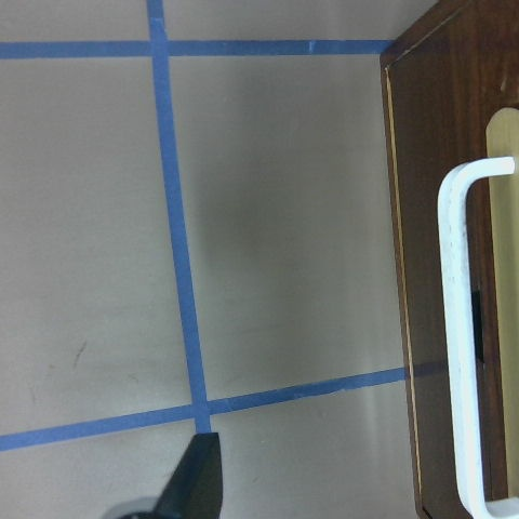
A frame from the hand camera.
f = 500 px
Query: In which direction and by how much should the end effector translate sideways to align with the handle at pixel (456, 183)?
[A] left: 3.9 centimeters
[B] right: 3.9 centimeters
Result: B
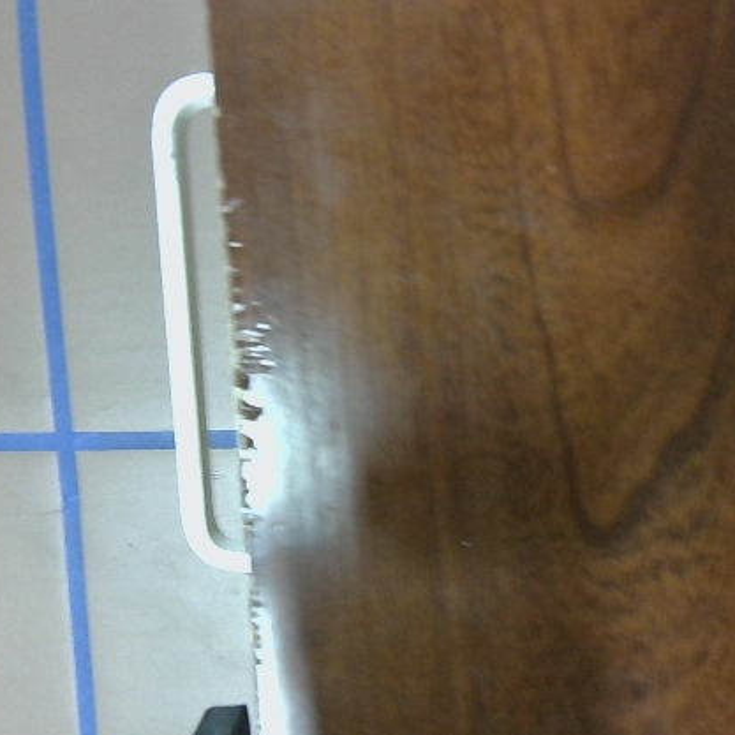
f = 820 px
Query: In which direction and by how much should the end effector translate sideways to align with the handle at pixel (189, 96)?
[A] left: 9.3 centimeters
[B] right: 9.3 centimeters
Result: A
